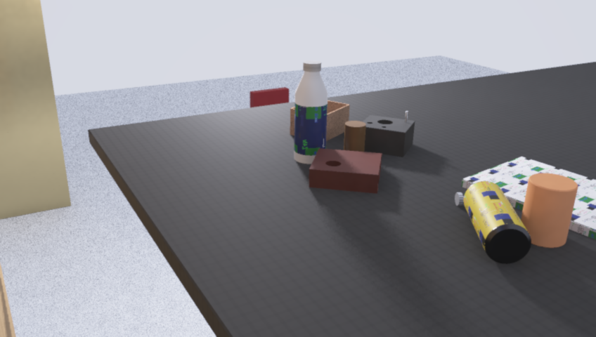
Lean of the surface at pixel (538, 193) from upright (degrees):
0°
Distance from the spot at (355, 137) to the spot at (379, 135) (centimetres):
5.5 centimetres
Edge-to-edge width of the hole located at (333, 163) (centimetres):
2.4 centimetres
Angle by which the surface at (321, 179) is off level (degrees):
90°
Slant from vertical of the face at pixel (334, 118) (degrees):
0°
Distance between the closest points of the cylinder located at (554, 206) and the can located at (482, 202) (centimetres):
1.1 centimetres
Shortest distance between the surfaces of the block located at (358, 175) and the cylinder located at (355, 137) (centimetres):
4.3 centimetres
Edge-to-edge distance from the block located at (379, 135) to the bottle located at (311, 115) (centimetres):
7.0 centimetres
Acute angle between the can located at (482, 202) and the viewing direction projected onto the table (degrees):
4°
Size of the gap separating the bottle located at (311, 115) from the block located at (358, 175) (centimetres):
0.8 centimetres
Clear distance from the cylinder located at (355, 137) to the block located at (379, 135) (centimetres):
1.1 centimetres
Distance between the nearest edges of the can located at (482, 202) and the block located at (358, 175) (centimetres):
12.8 centimetres
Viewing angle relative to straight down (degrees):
68°
